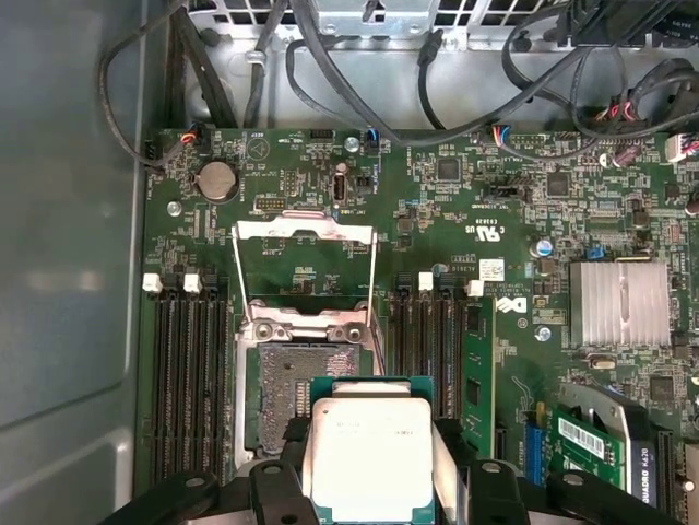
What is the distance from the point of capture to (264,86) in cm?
25.1

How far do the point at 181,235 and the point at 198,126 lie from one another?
5.7cm

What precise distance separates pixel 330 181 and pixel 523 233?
0.106m

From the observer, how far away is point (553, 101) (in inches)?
9.05

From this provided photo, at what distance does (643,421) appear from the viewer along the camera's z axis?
0.156 meters

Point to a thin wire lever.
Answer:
(240, 278)

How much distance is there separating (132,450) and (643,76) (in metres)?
0.335

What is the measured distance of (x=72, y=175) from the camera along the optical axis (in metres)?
0.176

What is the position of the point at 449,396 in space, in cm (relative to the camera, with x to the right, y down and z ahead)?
(5.2, 6.6, 22.0)

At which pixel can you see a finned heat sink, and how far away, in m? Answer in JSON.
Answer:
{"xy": [620, 303], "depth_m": 0.212}

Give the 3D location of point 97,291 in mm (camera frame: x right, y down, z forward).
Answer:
(-113, 11, 195)

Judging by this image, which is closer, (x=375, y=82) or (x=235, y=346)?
(x=235, y=346)

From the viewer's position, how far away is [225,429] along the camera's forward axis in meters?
0.223

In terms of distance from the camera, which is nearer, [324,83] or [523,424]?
[523,424]

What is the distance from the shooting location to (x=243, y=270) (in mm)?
226

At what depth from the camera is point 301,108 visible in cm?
24.9

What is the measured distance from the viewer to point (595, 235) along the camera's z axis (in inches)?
8.94

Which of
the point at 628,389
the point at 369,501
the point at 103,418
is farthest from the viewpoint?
the point at 628,389

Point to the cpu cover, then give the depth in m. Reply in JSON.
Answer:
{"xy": [305, 228], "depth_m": 0.227}

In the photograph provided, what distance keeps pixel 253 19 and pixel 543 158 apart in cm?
17.3
